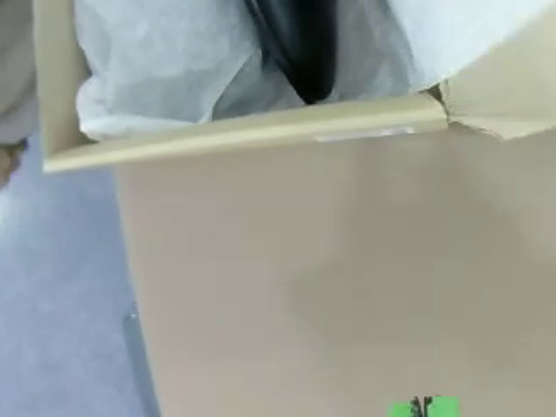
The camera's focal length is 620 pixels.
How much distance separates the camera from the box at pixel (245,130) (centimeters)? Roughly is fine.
29 centimeters.
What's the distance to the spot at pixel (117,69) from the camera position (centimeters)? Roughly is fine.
34 centimeters.
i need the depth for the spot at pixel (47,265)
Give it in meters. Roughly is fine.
1.56 meters.
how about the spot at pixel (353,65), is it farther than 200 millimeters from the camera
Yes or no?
Yes.
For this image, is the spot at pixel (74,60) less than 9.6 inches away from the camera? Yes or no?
No.
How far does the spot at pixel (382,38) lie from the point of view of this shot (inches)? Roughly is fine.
13 inches.
